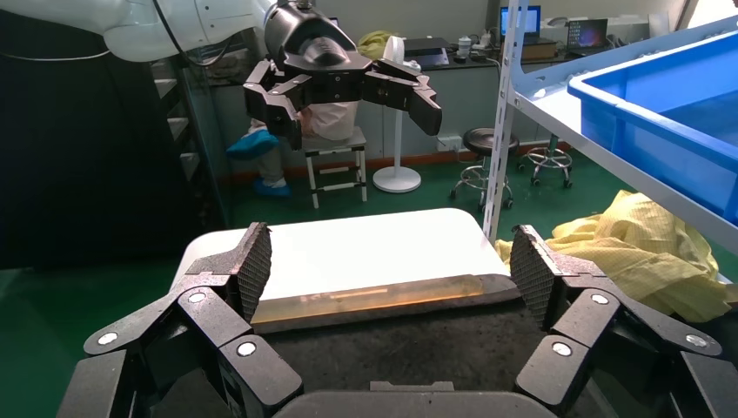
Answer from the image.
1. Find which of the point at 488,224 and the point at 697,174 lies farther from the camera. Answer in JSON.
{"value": "point at 488,224"}
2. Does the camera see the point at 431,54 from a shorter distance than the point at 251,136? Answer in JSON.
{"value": false}
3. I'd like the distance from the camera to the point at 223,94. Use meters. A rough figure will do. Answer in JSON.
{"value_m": 2.3}
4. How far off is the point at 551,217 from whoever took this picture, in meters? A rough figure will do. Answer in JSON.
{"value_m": 2.3}
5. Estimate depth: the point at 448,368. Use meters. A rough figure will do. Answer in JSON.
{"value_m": 0.5}
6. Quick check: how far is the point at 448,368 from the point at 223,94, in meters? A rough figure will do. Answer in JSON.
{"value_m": 2.3}
